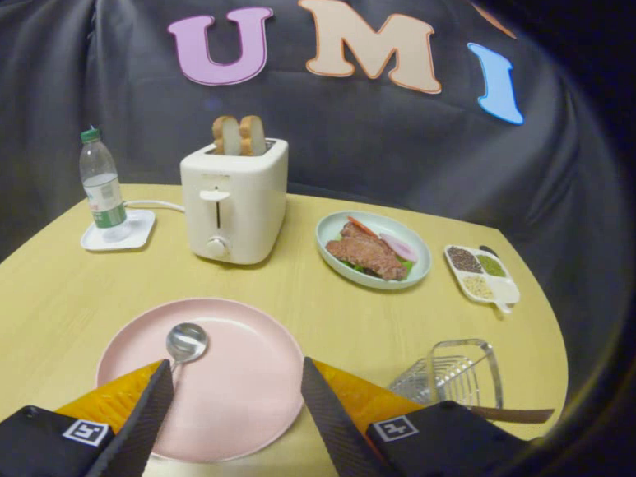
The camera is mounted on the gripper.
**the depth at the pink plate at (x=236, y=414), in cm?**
18.7 centimetres.

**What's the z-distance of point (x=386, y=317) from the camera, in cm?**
33.7 centimetres.

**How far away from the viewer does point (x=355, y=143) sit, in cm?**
63.4 centimetres.

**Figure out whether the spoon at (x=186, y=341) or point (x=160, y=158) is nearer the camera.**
The spoon at (x=186, y=341).

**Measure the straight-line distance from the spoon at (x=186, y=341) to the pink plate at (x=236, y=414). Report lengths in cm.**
10.4 centimetres.

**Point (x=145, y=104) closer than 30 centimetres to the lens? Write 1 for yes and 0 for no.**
0

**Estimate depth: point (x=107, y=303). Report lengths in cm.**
26.6 centimetres.

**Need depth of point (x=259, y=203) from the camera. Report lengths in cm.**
33.2 centimetres.

